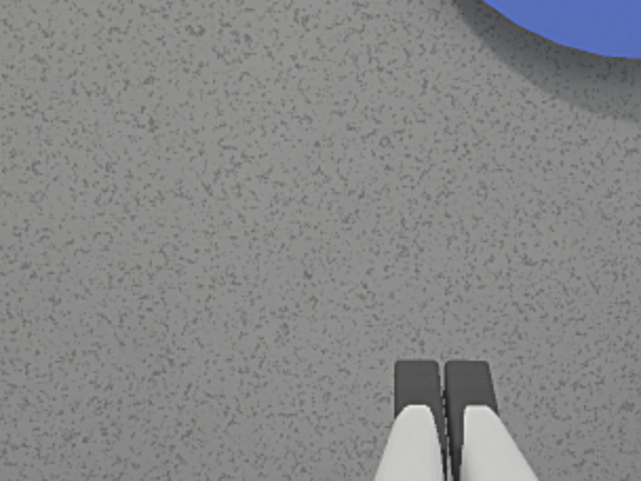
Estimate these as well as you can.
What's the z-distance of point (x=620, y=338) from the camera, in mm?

276 mm

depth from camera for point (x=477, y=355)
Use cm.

27.7 cm

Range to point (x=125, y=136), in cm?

27.7 cm

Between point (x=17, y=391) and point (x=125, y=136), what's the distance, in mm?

86 mm

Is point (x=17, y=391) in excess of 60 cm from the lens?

no

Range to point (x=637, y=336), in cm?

27.6 cm

